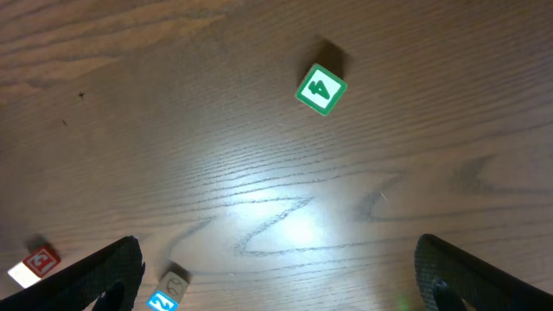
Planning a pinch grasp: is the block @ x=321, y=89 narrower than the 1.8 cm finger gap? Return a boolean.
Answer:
false
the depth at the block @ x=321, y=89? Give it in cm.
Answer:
21.3 cm
